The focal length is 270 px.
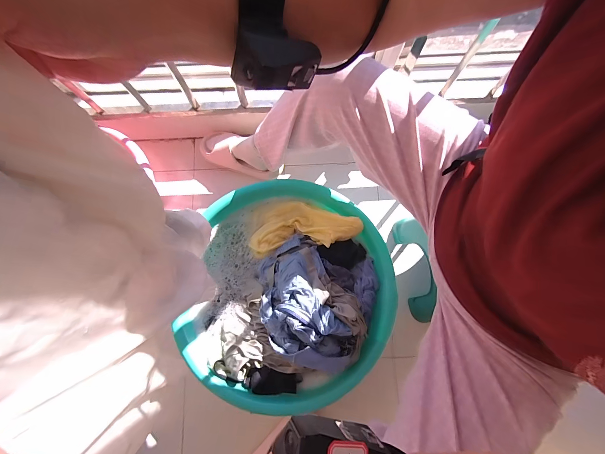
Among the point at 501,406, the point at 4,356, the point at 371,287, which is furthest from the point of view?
the point at 371,287

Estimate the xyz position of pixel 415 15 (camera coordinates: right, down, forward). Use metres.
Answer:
(0.097, -0.180, 0.231)

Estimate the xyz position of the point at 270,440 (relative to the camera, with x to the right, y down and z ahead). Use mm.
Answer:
(-86, 563, 716)

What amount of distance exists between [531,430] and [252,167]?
812 mm

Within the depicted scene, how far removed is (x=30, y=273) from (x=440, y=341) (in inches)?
20.38

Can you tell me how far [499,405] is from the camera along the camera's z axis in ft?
1.20

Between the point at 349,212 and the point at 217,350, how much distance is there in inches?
17.95

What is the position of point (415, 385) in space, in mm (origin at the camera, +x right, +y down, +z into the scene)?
(183, 257, 440)

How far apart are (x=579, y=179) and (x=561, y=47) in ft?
0.30

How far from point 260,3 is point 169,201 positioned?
2.641ft

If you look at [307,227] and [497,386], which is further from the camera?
[307,227]

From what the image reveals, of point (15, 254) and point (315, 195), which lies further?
point (315, 195)

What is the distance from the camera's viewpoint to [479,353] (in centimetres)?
40.9

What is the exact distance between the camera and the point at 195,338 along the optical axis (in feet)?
2.11

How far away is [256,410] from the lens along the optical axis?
59.2 centimetres

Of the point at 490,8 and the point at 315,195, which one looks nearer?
the point at 490,8

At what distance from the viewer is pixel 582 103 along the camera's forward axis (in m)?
0.17

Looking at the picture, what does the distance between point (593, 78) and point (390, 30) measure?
6.22 inches

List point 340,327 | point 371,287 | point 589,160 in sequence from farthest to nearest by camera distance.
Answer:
point 371,287 → point 340,327 → point 589,160

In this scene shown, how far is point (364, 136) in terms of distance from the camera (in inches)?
18.66

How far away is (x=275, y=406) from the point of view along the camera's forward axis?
23.35 inches

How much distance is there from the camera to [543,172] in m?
0.20

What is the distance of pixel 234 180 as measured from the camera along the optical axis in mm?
885
